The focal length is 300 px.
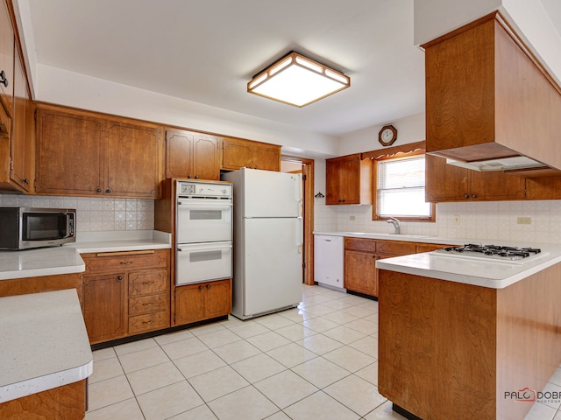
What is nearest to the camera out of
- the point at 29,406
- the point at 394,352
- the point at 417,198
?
the point at 29,406

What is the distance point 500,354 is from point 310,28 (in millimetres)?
2259

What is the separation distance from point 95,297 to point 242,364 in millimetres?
1431

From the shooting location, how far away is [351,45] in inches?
93.2

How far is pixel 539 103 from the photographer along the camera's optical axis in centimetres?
204

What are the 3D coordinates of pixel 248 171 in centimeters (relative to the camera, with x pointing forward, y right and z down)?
(345, -36, -43)

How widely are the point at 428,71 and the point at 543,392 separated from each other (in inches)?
88.0

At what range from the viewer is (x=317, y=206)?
17.0 feet

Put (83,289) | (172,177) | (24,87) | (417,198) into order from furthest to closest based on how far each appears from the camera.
(417,198), (172,177), (83,289), (24,87)

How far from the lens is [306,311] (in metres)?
3.72

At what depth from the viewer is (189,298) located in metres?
3.16

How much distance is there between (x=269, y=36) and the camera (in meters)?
2.24

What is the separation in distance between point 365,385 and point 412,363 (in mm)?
559

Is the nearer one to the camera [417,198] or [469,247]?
[469,247]

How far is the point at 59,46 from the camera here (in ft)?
7.86

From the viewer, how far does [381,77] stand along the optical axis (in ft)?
9.45

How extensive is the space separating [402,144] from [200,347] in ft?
11.6

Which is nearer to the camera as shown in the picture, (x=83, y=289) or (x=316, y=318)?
(x=83, y=289)

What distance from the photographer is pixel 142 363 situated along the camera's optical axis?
2.45 meters

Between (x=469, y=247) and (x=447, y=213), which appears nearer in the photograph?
(x=469, y=247)

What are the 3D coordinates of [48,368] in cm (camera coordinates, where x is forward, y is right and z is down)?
(67, -51, 35)

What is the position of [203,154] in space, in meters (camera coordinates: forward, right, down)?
(3.55, -0.90, -0.65)

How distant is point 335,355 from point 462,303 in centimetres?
138
